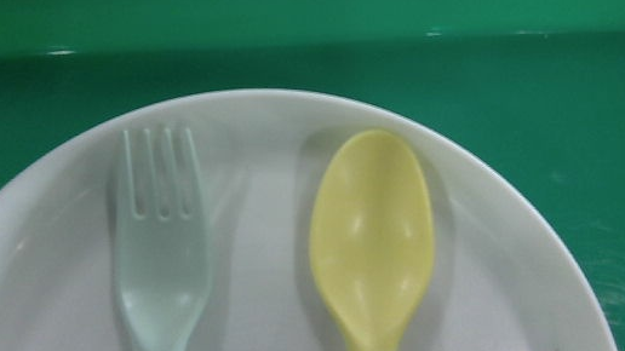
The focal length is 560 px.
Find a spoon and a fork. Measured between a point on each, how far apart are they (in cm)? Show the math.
Spoon: at (372, 224), depth ≈ 15.0 cm
Fork: at (162, 269), depth ≈ 14.9 cm
Gap across the image ≈ 5.7 cm
Depth gap = 15.0 − 14.9 = 0.1 cm
Straight-line distance = √(gap across the image² + depth gap²) = √(5.7² + 0.1²) = 5.7 cm
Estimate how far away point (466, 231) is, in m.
0.158
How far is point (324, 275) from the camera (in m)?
0.149
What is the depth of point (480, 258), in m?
0.157
